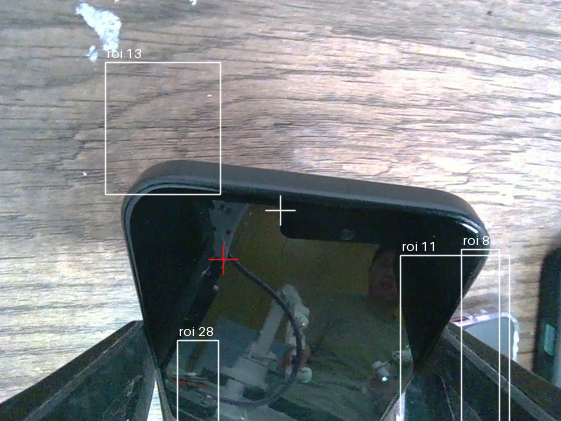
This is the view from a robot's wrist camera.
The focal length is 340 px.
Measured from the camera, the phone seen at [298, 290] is 8 cm away.
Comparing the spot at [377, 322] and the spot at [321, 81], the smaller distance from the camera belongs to the spot at [377, 322].
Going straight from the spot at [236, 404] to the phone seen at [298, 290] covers 5 cm.
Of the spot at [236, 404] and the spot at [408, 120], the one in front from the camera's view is the spot at [236, 404].
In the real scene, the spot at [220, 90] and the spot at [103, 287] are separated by 9 cm, point to point.
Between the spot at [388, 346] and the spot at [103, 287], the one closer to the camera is the spot at [388, 346].
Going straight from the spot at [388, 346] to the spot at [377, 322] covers 1 cm.
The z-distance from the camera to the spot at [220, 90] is 13 cm.
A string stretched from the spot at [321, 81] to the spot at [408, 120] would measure 4 cm.
